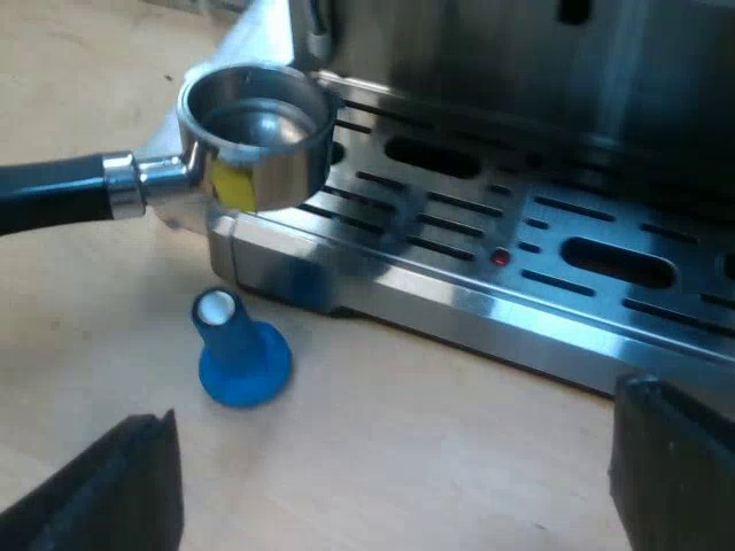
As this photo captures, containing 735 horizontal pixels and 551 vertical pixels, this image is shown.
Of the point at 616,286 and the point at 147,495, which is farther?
the point at 616,286

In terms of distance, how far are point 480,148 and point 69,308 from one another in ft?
0.84

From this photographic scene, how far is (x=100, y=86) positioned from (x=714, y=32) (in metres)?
0.41

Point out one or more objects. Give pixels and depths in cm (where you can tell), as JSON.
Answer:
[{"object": "blue tamper", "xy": [238, 350], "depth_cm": 34.4}, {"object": "wooden table", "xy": [402, 424], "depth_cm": 36.5}, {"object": "metal holder", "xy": [258, 139]}]

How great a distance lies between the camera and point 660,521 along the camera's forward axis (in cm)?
9.3

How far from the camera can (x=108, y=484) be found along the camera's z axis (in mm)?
77

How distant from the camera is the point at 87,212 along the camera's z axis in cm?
27.6

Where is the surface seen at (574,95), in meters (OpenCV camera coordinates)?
(0.104, -0.102, 0.374)

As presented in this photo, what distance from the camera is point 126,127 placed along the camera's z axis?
495 mm

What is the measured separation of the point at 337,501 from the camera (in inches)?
13.65

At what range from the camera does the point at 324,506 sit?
0.35 m

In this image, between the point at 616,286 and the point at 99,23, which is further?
the point at 99,23

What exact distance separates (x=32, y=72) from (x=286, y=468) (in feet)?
1.23

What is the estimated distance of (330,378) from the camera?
0.38 m

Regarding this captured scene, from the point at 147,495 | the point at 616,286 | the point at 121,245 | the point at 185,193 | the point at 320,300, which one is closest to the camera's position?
the point at 147,495

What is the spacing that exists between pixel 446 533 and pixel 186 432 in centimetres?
14.4

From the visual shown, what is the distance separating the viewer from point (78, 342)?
0.41 metres

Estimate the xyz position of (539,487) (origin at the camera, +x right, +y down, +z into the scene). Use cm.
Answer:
(7.8, 9.7, 34.4)
